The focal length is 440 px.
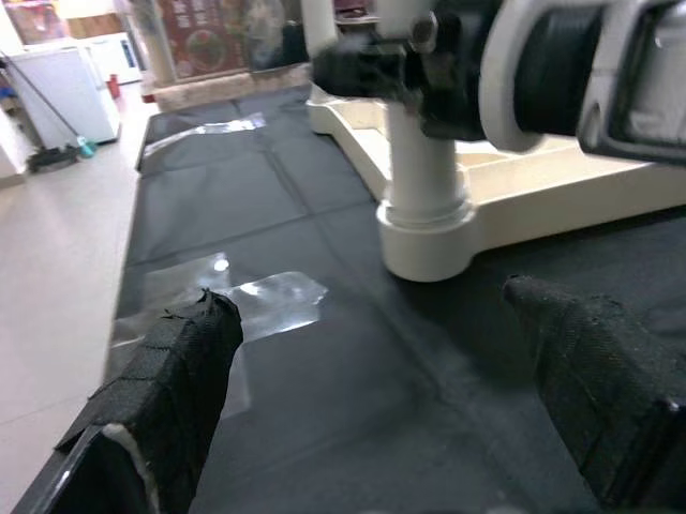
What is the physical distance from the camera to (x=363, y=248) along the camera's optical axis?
0.31 meters

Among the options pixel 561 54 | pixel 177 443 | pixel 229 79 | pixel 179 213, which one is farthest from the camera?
pixel 229 79

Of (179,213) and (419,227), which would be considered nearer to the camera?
(419,227)

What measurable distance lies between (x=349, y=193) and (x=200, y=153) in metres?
0.24

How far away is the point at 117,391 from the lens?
65mm

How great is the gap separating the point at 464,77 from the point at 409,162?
0.230 ft

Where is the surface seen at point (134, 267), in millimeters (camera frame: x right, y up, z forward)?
(-162, -6, 332)

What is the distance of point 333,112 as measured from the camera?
0.48 meters

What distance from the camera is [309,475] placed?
6.89 inches

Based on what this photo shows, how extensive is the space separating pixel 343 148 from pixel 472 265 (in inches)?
9.58

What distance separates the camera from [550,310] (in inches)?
3.43

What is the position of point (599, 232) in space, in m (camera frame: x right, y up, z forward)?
(0.167, 0.017, 0.285)

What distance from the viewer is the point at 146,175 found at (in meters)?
0.50

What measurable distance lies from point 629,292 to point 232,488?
8.75 inches

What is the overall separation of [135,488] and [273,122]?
590mm

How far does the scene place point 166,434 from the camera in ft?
0.22

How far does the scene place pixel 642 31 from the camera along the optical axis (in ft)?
0.37

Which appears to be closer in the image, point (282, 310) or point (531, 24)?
point (531, 24)

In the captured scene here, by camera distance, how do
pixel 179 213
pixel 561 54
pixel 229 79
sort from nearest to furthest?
pixel 561 54
pixel 179 213
pixel 229 79

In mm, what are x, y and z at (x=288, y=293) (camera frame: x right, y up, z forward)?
(-36, -22, 276)

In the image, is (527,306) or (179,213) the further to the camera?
(179,213)

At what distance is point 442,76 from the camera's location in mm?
171

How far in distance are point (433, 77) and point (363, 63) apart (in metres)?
0.04
